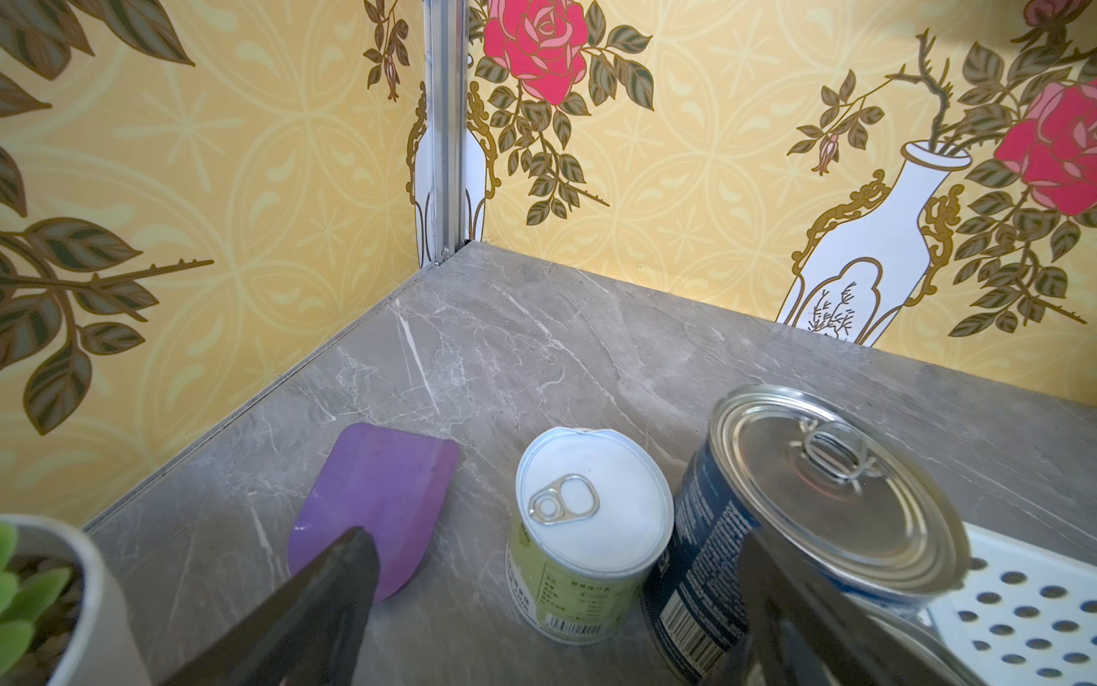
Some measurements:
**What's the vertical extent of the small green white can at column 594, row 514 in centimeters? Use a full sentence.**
The small green white can at column 594, row 514 rises 6.2 centimetres from the counter.

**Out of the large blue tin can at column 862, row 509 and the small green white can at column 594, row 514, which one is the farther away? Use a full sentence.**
Of the large blue tin can at column 862, row 509 and the small green white can at column 594, row 514, the one farther from the camera is the small green white can.

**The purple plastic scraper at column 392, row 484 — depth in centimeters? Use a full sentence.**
The z-distance from the camera to the purple plastic scraper at column 392, row 484 is 22.1 centimetres.

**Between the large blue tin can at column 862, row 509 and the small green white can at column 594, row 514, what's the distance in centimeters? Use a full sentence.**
The estimated distance from the small green white can at column 594, row 514 to the large blue tin can at column 862, row 509 is 10.1 centimetres.

